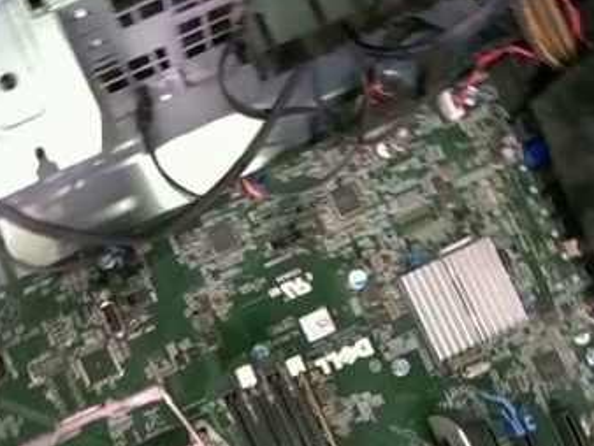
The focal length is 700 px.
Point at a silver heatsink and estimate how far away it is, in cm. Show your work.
Location: (464, 299)
Edges: (418, 318), (509, 276)
Size in the image = √((509 − 418)² + (318 − 276)²) = 100 px
Actual size ≈ 4.4 cm
Depth = focal length × actual size ÷ size in the image = 700 × 4.4 ÷ 100 = 30.8 cm
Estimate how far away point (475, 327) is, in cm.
30.6
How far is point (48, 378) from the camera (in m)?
0.312
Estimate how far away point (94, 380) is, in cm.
31.2
